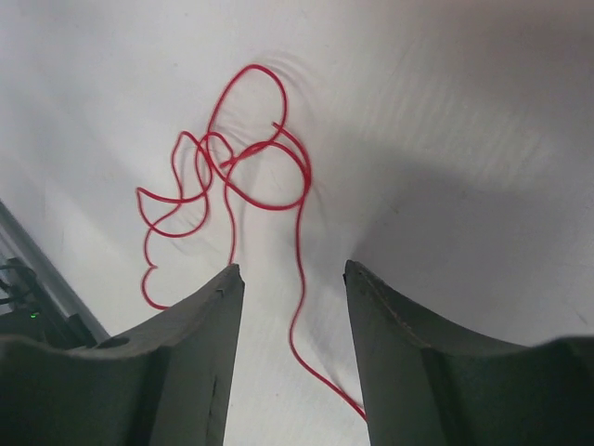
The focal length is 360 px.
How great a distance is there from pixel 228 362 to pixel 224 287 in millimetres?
24

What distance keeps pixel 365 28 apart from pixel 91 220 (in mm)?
247

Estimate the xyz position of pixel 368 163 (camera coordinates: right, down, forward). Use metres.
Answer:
(0.027, -0.025, 0.139)

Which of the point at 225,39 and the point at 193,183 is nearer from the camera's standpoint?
the point at 225,39

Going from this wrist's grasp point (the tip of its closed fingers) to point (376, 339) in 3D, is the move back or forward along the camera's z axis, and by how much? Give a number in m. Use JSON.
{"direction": "back", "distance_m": 0.052}

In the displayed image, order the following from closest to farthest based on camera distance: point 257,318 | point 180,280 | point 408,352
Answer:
1. point 408,352
2. point 257,318
3. point 180,280

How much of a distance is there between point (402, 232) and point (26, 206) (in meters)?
0.378

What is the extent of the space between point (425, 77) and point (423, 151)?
0.081ft

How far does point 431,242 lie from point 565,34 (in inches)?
2.81

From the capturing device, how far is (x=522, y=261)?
0.115 meters

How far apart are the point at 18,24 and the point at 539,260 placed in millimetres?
389

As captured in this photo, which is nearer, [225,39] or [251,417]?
[225,39]

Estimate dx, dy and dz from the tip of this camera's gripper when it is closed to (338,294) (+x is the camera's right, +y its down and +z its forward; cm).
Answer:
(1.9, 1.2, 0.9)

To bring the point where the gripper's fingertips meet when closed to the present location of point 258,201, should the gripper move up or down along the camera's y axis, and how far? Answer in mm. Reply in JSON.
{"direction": "up", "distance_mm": 30}

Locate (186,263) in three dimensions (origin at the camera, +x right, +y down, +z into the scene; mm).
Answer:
(-68, 22, 218)

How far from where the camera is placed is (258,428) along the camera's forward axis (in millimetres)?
208

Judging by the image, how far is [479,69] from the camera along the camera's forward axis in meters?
0.112

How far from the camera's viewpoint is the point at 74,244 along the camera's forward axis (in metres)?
0.303

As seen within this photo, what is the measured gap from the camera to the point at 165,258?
0.751ft

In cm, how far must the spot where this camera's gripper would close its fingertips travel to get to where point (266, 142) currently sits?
6.0

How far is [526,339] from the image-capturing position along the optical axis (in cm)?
11.9

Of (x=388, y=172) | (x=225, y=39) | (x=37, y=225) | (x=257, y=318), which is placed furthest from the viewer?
(x=37, y=225)

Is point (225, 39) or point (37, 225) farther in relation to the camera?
point (37, 225)

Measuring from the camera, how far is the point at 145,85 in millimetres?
209

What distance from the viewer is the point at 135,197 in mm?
236

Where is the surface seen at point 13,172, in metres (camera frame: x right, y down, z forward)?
(-0.286, -0.055, 0.358)

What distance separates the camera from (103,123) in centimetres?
24.2
